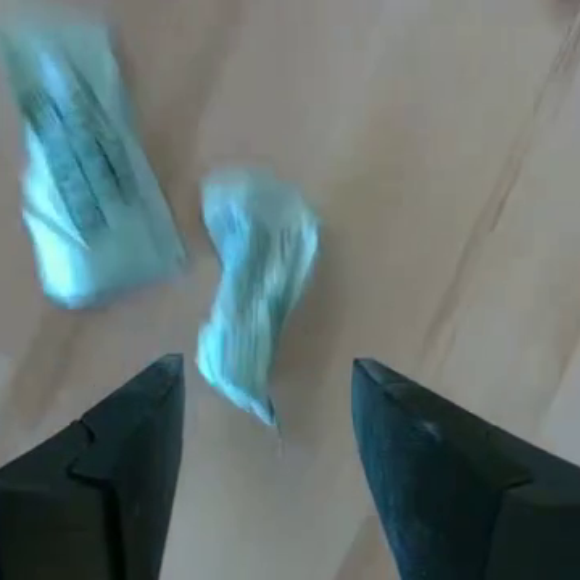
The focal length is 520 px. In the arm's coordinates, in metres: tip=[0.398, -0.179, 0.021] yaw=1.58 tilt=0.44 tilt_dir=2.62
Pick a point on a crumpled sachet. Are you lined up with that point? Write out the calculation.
Crumpled sachet: at (256, 290)
Where the gripper would land: (261, 381)
Gap right in the picture ~ -0.002 m
Gap up in the picture ~ 0.020 m
Picture right, in the arm's axes = (cos(yaw), sin(yaw)) = (cos(1.58), sin(1.58)) = (-0.009, 1.000)
Picture up, in the arm's axes = (-sin(yaw), cos(yaw)) = (-1.000, -0.009)
Move = gap right * picture right + gap up * picture up = -0.002 * (-0.009, 1.000) + 0.020 * (-1.000, -0.009) = (-0.020, -0.002) m
New position = tip + move = (0.398, -0.179) + (-0.020, -0.002) = (0.378, -0.181) m
Distance to move = sqrt((-0.020)**2 + (-0.002)**2) = 0.02010 m
Lined up (within 0.02 m)? 0.02010 >= 0.02, so no
